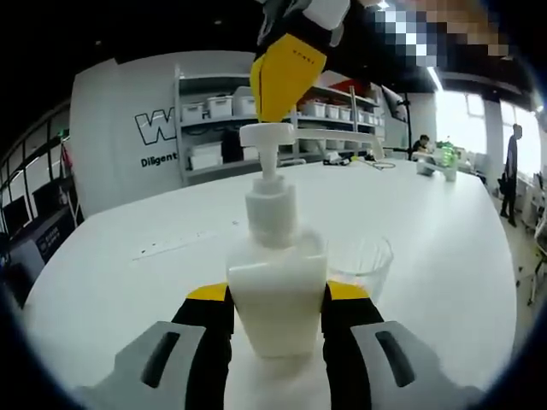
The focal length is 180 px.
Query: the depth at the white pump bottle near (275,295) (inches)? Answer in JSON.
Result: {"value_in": 3.6}
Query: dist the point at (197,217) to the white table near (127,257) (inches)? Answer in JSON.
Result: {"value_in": 9.3}
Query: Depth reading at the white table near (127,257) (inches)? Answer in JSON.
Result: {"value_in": 11.3}
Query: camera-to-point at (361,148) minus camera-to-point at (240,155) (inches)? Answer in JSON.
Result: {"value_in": 43.1}
